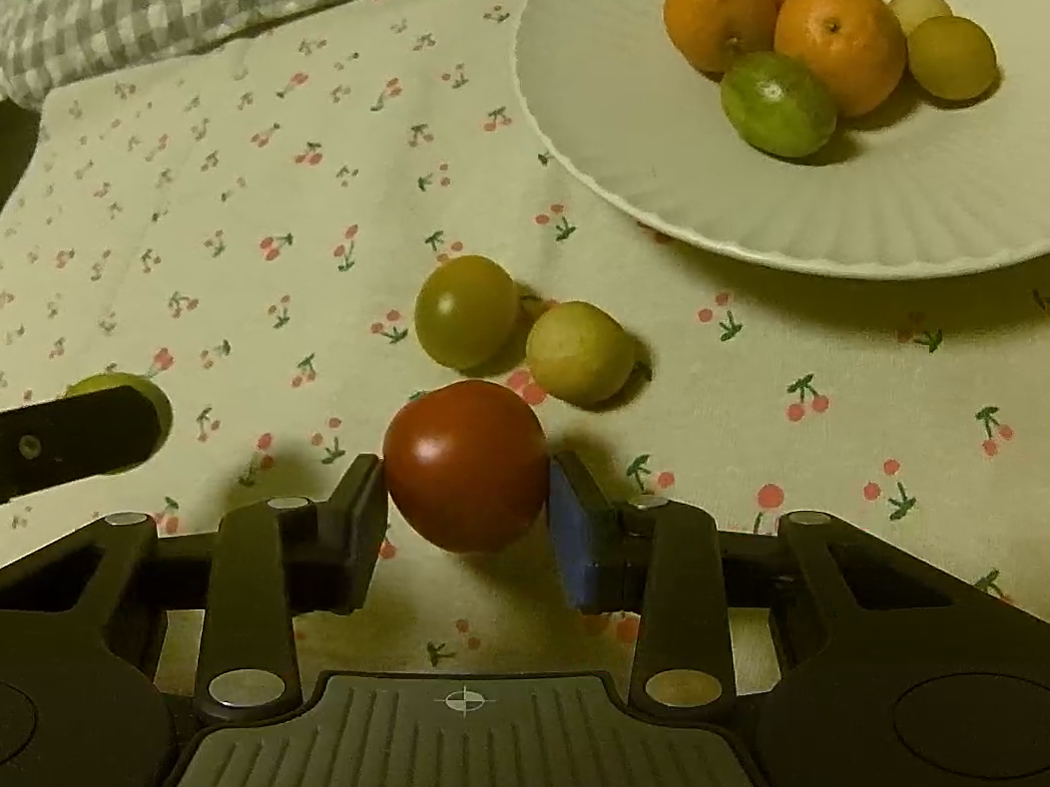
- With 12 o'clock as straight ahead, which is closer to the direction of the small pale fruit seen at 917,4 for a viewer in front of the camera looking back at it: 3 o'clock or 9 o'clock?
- 9 o'clock
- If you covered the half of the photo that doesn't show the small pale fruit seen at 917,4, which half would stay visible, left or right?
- right
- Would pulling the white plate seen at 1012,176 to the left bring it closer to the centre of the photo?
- yes
